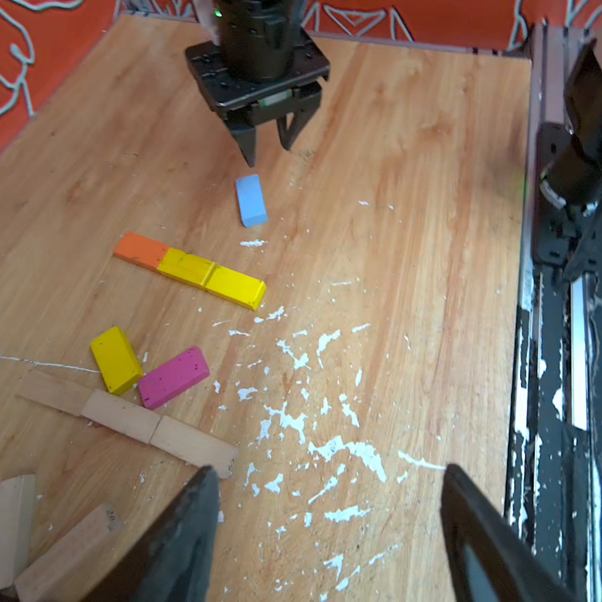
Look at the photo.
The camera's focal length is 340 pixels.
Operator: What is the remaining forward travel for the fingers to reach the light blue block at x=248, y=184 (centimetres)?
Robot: 35.8
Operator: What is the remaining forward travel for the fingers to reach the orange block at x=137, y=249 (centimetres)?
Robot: 30.4
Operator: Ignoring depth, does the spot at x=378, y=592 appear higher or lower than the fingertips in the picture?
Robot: Lower.
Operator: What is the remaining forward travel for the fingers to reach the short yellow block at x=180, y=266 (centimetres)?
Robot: 28.1
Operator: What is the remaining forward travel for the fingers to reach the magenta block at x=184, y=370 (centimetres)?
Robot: 19.3
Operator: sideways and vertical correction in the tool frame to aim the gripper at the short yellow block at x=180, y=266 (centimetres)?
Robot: 16.3 left / 5.7 down
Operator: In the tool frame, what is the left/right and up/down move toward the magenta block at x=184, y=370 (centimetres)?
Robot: 13.8 left / 12.1 down
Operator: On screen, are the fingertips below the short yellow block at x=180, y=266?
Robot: Yes.
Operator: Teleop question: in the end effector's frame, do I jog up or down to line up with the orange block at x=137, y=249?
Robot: down
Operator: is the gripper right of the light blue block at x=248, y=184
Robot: Yes.
